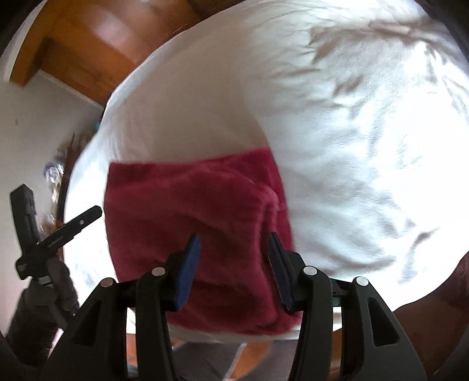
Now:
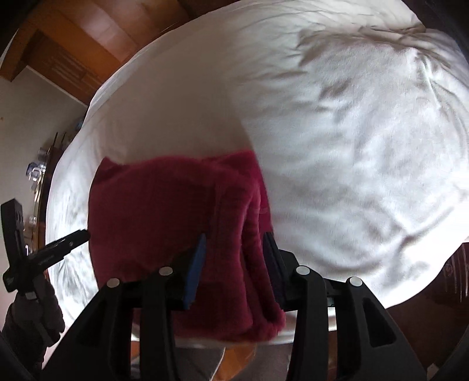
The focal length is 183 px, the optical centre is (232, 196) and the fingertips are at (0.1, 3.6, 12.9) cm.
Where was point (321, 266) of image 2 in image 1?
[336, 262]
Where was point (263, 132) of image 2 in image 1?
[279, 129]
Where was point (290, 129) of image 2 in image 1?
[305, 126]
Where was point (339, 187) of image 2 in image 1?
[355, 183]
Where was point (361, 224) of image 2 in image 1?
[376, 219]
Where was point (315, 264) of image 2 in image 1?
[330, 260]
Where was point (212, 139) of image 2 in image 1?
[229, 137]
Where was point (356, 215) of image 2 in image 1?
[371, 211]
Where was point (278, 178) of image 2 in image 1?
[294, 175]
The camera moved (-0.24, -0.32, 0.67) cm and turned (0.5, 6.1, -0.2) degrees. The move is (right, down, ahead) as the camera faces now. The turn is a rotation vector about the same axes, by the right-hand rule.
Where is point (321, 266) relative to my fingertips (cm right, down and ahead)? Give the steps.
Match in image 1: (336, 262)
Lens distortion: too large to triangulate
Depth by eye ≈ 22.5 cm
Right of the camera ≈ 12.7 cm
Down from the camera ≈ 10.0 cm
Offset = (right, down, depth) - fingertips = (12.7, 10.0, 22.5) - (0.1, 3.6, 12.9) = (12.6, 6.4, 9.6) cm
Between the fingers? no
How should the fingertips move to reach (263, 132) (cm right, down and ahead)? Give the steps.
Match in image 1: (279, 129)
Lens distortion: small
Corrected for the turn = (279, 129) rotated by (-0.5, -6.1, 0.2) degrees = (259, 132)
Shift in x = 259 - 263 = -4 px, too small to triangulate
Depth by eye ≈ 29.3 cm
Right of the camera ≈ 5.3 cm
Down from the camera ≈ -10.9 cm
Offset = (right, down, depth) - fingertips = (5.3, -10.9, 29.3) - (0.1, 3.6, 12.9) = (5.2, -14.5, 16.4) cm
Between the fingers? no
